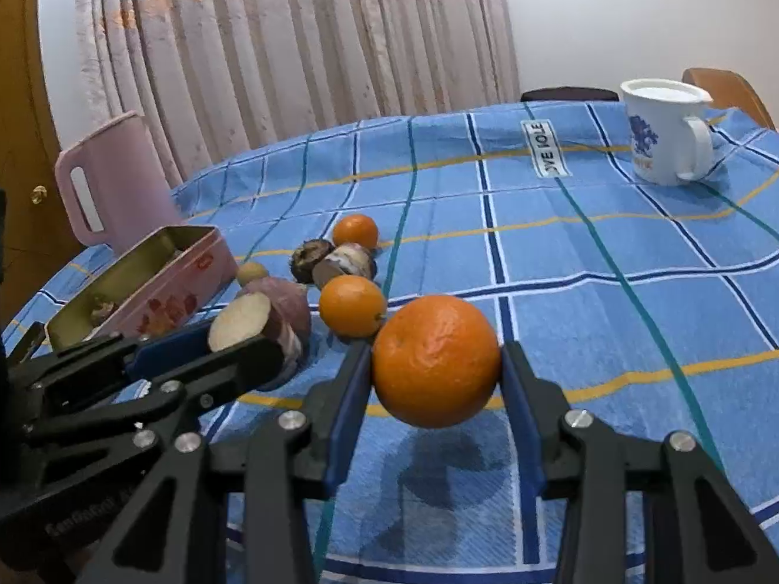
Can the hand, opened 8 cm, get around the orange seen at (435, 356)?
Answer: yes
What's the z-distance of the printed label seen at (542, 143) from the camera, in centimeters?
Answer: 38.5 cm
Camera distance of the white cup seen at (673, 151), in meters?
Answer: 0.279 m
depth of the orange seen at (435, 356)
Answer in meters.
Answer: 0.102 m
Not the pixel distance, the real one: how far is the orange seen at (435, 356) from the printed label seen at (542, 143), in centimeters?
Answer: 34.9 cm
